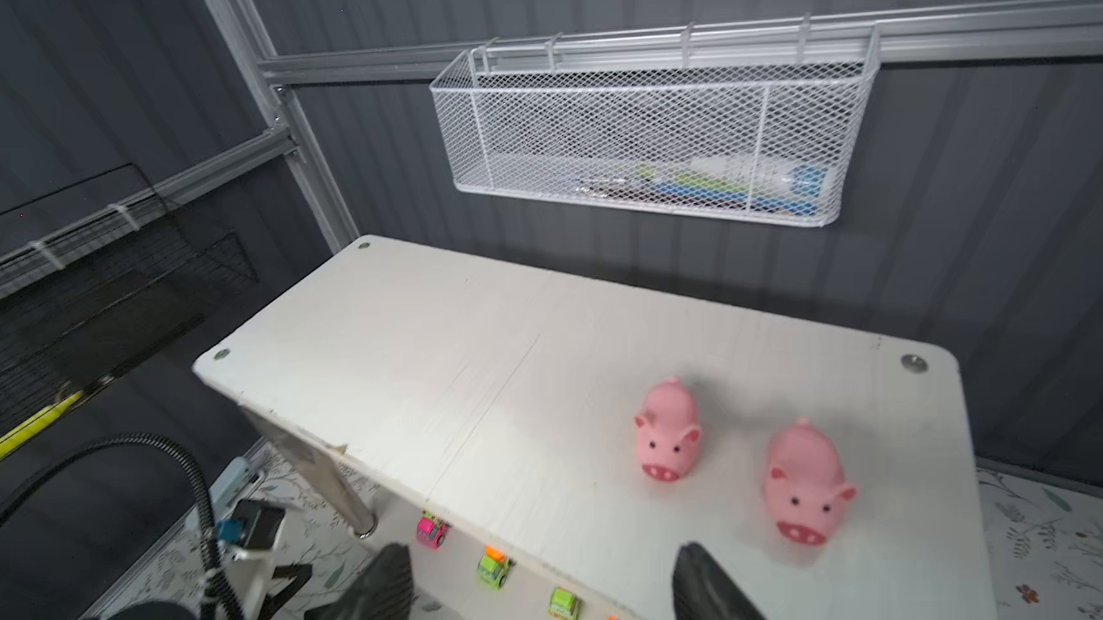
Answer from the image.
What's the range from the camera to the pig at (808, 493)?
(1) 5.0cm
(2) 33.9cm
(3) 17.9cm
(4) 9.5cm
(3) 17.9cm
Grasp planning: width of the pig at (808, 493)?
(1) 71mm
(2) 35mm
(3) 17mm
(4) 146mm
(2) 35mm
